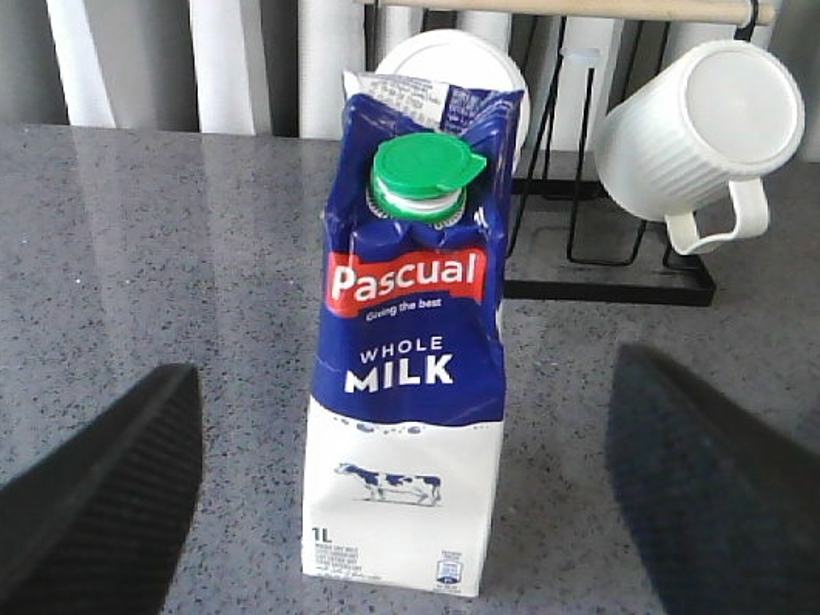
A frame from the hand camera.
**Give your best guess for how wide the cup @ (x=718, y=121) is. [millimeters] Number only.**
111

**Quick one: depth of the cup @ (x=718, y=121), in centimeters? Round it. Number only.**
39

